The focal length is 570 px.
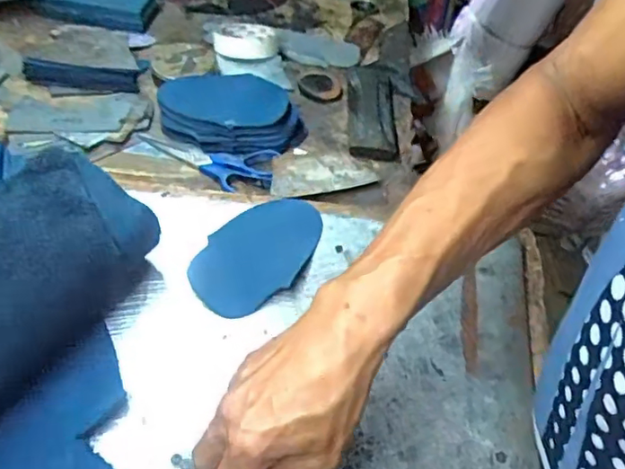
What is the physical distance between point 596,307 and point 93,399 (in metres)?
0.33

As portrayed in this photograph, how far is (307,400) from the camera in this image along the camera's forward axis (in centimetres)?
30.7

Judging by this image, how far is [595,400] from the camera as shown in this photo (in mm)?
273

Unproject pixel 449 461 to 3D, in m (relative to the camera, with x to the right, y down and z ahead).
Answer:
(0.097, 0.160, 0.403)

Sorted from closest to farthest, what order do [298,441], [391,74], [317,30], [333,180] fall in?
[298,441]
[333,180]
[391,74]
[317,30]

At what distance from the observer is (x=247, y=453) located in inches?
12.10

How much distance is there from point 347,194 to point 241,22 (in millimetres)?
347

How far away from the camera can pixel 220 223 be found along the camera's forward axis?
529 millimetres

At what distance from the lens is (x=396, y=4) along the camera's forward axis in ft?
2.96

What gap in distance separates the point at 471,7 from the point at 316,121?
165.0cm

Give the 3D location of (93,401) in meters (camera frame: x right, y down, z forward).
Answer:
(-0.153, 0.117, 0.406)

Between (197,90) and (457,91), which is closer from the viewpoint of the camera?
(197,90)

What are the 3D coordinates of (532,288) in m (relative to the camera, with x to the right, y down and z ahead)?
(0.192, 0.047, 0.495)

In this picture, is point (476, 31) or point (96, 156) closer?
point (96, 156)

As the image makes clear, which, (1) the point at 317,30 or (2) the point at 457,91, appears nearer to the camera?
(1) the point at 317,30

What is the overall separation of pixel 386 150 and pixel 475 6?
164.4cm

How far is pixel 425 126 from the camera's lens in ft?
3.57

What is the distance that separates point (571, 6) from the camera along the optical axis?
1.98 meters

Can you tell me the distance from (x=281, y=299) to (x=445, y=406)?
0.507 feet

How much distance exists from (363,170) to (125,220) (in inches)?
10.50

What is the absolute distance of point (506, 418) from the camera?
419 millimetres

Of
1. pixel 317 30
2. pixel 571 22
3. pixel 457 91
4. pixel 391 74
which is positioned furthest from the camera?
pixel 571 22

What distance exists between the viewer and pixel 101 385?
16.32 inches
